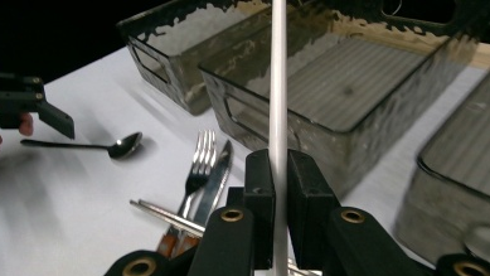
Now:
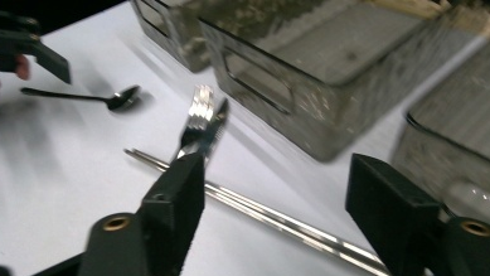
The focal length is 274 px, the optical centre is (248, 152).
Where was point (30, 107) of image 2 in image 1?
[31, 160]
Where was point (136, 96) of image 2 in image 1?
[138, 143]
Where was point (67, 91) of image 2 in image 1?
[68, 141]
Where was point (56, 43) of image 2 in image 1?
[55, 93]
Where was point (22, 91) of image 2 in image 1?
[22, 143]
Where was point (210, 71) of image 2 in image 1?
[211, 113]
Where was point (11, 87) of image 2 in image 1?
[12, 140]
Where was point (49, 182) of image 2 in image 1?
[51, 239]
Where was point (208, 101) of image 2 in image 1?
[211, 147]
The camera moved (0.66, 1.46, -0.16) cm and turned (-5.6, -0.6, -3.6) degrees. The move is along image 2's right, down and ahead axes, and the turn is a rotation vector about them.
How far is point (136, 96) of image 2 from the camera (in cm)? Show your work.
Match in image 1: (138, 143)
Lens distortion: small
Corrected for the turn = (138, 143) rotated by (5.6, 0.6, 3.6) degrees = (142, 109)
Parallax in y = 109 - 96 = 13 px
Pixels from centre = 109 - 152 = -43 px
Depth = (focal length · move down - pixels from centre · move ahead) / parallax = (274 · 1.46 - (-43) · (-0.16)) / 13 = (400.04 - 6.88) / 13 = 393.16 / 13 = 30.2 cm
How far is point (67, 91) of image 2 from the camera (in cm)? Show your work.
Match in image 1: (68, 141)
Lens distortion: small
Corrected for the turn = (68, 141) rotated by (5.6, 0.6, 3.6) degrees = (72, 103)
Parallax in y = 103 - 91 = 12 px
Pixels from centre = 103 - 152 = -49 px
Depth = (focal length · move down - pixels from centre · move ahead) / parallax = (274 · 1.46 - (-49) · (-0.16)) / 12 = (400.04 - 7.84) / 12 = 392.2 / 12 = 32.7 cm
